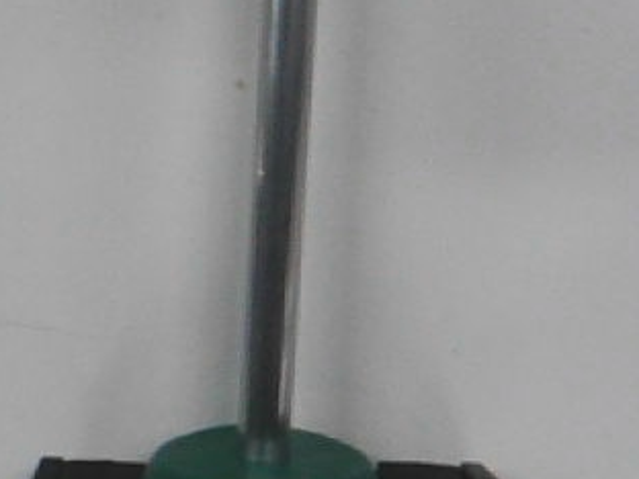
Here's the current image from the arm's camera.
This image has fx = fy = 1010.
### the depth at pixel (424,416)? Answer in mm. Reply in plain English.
Relative to the camera, pixel (424,416) sits at a depth of 116 mm.

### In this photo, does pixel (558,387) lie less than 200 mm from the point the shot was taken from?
Yes.

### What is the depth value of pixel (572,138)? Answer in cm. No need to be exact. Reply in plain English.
Pixel (572,138) sits 11 cm from the camera.

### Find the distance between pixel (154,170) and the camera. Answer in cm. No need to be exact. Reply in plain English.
Pixel (154,170) has a depth from the camera of 11 cm.

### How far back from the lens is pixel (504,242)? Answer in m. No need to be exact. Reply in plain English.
Pixel (504,242) sits 0.11 m from the camera.

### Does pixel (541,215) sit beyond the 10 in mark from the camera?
No.

